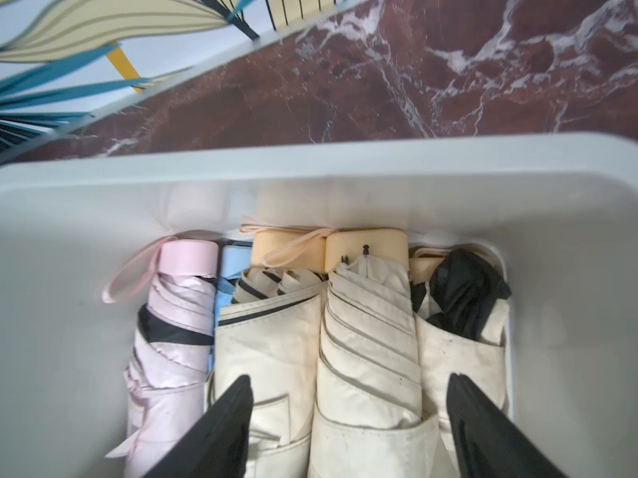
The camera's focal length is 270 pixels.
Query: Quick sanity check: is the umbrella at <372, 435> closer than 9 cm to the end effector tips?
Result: yes
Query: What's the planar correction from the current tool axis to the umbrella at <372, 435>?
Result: right by 1.0 cm, down by 5.3 cm
